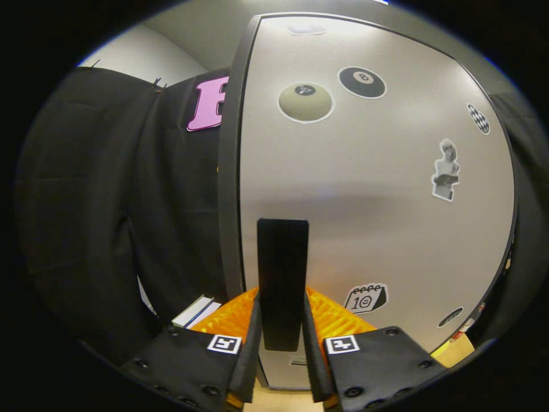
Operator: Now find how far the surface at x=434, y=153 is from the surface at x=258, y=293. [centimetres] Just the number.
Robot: 21.0
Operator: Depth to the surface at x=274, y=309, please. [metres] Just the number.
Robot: 0.113
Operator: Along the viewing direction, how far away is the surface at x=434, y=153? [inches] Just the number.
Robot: 4.9
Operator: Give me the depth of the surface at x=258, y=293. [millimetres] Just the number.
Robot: 120
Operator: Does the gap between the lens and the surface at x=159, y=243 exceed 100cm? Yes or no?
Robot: No.
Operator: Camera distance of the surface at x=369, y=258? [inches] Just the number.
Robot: 5.5
